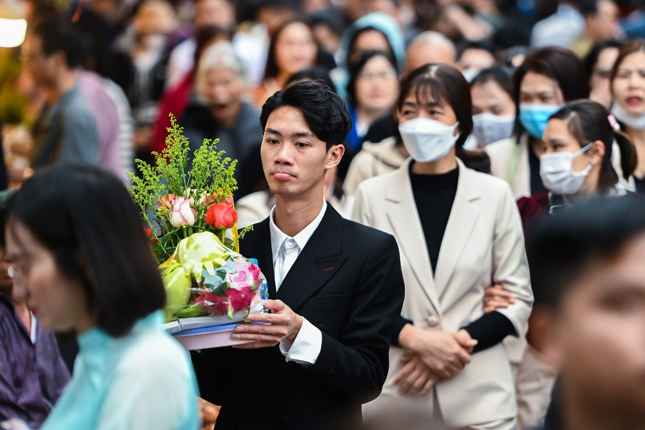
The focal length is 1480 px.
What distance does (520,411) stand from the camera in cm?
835

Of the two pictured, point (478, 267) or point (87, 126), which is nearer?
point (478, 267)

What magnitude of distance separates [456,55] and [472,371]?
7.96 meters

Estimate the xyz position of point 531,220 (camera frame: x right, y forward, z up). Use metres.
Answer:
(1.16, 8.21, -0.03)

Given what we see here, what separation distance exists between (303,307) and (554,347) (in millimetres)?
2729

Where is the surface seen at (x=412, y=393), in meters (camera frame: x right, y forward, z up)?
(0.44, 7.24, -0.87)

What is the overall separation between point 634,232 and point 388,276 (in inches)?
116

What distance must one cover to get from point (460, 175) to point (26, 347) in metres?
2.37

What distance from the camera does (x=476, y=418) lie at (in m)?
7.11

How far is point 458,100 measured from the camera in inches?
307

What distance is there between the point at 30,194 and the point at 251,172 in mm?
5934

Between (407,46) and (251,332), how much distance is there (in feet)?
37.8

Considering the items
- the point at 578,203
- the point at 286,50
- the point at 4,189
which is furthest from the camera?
the point at 286,50

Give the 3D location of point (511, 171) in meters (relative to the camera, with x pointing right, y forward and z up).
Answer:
(1.19, 9.34, 0.28)

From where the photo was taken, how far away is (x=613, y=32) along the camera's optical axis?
16391 millimetres

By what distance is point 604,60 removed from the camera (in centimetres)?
1205

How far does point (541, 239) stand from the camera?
3.01 meters

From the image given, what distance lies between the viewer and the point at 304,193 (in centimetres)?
579

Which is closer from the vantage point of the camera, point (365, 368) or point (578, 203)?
point (578, 203)

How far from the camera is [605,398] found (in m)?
2.64

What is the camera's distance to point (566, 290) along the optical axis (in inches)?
111

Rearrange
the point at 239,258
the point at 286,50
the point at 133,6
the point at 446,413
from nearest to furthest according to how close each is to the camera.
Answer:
1. the point at 239,258
2. the point at 446,413
3. the point at 286,50
4. the point at 133,6

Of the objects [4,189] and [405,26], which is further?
[405,26]
